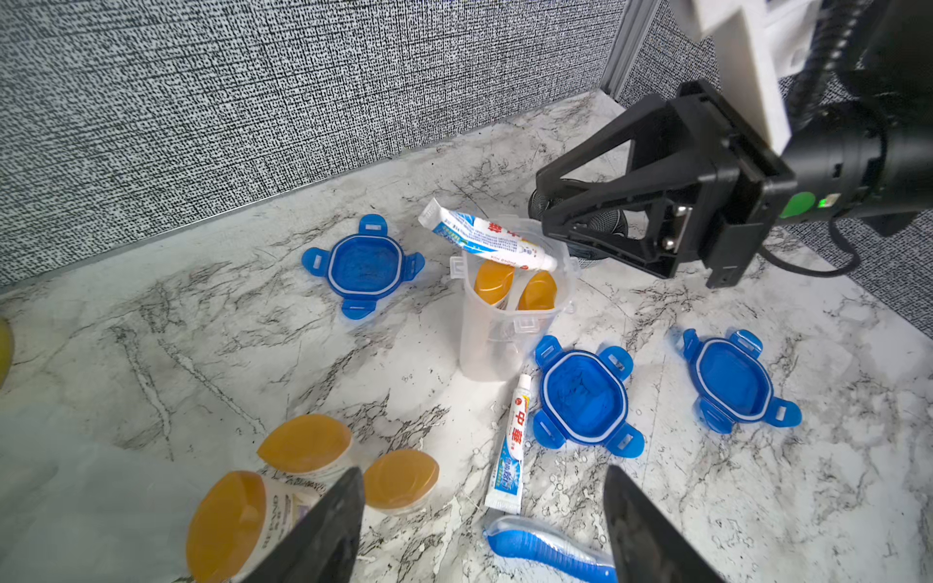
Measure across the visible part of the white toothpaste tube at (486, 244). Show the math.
True span ≈ 2.5 cm
Edge pixels: (481, 257), (495, 223)
Span in the image = √((495 − 481)² + (257 − 223)²) = 37 px
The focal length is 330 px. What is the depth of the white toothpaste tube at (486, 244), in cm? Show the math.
Depth = focal length × true span / span in the image = 330 × 2.5 / 37 = 22.3 cm
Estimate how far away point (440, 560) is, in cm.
24.0
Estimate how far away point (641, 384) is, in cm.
33.1
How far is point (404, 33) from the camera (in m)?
0.39
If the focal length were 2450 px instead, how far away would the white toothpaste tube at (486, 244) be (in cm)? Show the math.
Depth = focal length × true span / span in the image = 2450 × 2.5 / 37 = 165.5 cm
